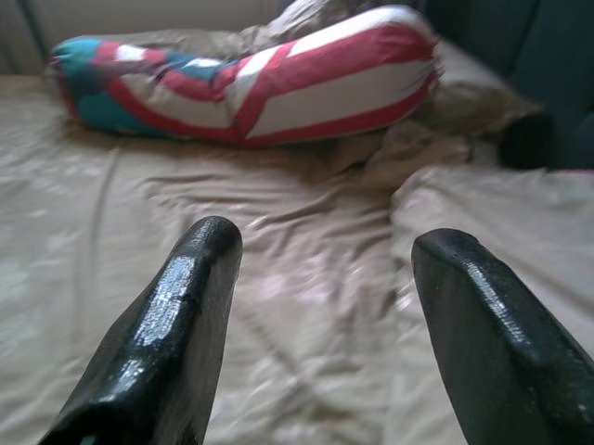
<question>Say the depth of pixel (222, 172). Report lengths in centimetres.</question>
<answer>79.8 cm</answer>
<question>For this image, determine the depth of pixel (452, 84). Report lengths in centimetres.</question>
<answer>81.2 cm</answer>
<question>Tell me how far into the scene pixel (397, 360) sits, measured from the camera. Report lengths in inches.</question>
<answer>17.3 in</answer>
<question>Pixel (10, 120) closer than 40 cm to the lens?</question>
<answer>no</answer>
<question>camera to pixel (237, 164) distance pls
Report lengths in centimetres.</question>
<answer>82.9 cm</answer>
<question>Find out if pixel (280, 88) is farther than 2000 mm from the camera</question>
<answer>no</answer>
